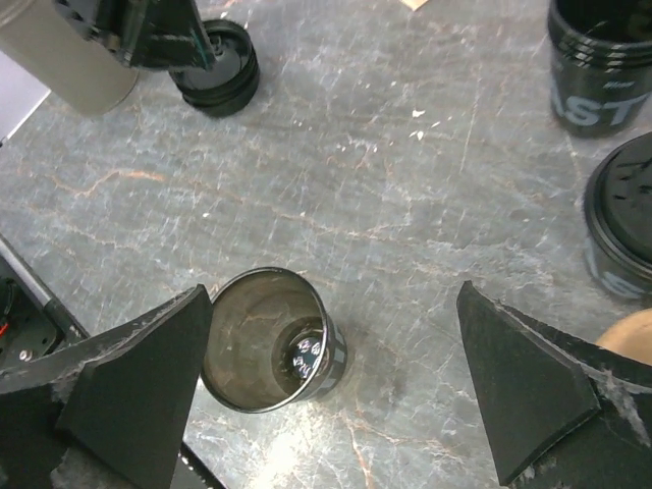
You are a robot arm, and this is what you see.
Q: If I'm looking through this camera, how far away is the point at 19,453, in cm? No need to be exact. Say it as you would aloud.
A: Six centimetres
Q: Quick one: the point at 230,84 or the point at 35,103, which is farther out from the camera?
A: The point at 35,103
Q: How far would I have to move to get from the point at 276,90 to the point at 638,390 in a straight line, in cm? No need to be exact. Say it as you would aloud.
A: Forty-seven centimetres
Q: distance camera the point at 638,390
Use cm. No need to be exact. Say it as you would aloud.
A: Six centimetres
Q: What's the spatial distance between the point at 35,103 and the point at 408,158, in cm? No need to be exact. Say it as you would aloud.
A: Fifty-seven centimetres
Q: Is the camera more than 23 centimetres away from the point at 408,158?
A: Yes
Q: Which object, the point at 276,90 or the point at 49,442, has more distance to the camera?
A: The point at 276,90
